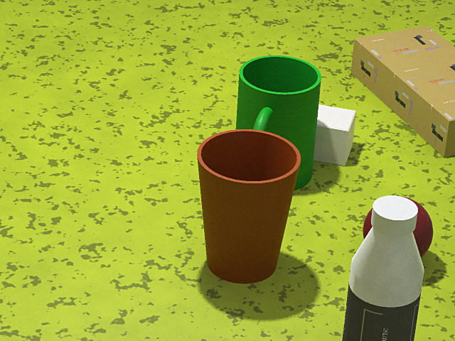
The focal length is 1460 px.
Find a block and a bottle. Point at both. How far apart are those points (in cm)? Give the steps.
Block: at (334, 135), depth ≈ 130.3 cm
Bottle: at (385, 276), depth ≈ 97.4 cm
Gap in the image plane ≈ 10.3 cm
Depth gap = 130.3 − 97.4 = 32.9 cm
Distance = √(gap in the image plane² + depth gap²) = √(10.3² + 32.9²) = 34.5 cm
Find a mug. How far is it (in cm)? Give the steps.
Position in the image: (281, 107)
Edge pixels: (237, 118), (317, 125)
Apparent span = √((317 − 237)² + (125 − 118)²) = 80 px
Actual span ≈ 7.0 cm
Distance from the camera = focal length × actual span / apparent span = 1460 × 7.0 / 80 = 127.8 cm
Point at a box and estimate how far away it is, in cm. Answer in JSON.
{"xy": [412, 80], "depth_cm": 137.9}
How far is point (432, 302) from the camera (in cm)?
114.9
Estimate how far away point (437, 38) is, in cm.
145.8
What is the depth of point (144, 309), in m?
1.12
